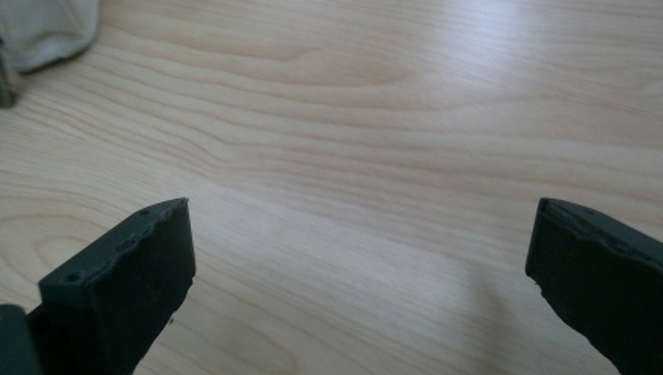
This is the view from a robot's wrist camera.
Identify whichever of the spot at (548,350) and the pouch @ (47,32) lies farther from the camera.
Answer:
the pouch @ (47,32)
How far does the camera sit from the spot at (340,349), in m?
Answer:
~0.104 metres
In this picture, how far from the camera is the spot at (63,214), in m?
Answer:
~0.131 metres
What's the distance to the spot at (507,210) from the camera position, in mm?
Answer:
~124 millimetres
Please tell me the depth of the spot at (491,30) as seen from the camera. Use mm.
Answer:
~172 millimetres
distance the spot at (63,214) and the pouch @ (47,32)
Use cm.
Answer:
~9.1 centimetres
